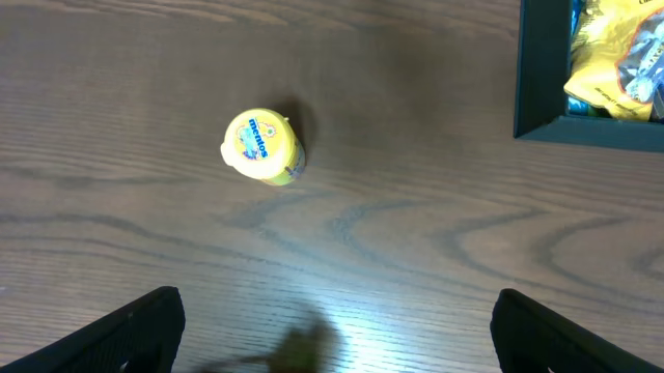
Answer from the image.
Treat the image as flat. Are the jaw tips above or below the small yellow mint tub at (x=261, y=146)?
below
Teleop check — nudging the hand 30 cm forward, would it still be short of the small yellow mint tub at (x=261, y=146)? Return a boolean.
false
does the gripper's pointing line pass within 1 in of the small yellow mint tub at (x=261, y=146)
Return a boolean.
false
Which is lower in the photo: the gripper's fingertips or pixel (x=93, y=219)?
the gripper's fingertips
